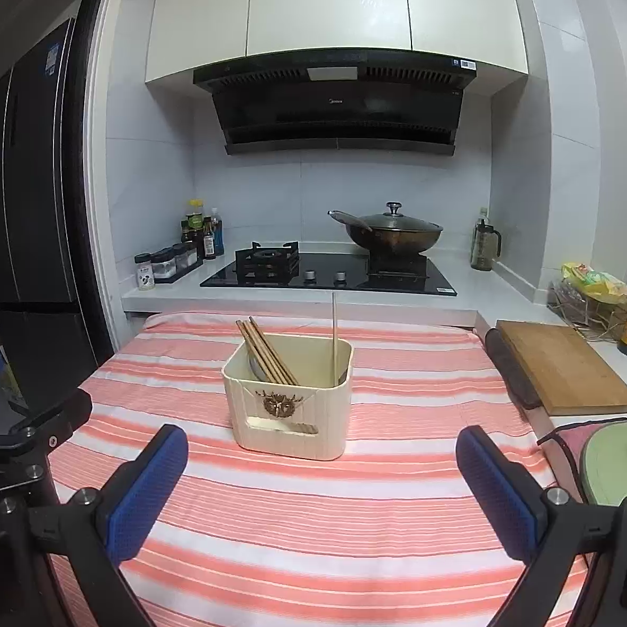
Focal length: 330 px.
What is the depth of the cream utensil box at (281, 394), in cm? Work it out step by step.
Actual span ≈ 15.6 cm
Edges: (225, 390), (350, 401)
Apparent span = √((350 - 225)² + (401 - 390)²) = 125 px
Depth = focal length × actual span / apparent span = 330 × 15.6 / 125 = 41.2 cm
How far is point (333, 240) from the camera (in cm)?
131.4
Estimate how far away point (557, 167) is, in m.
0.635
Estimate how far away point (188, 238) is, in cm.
118.4
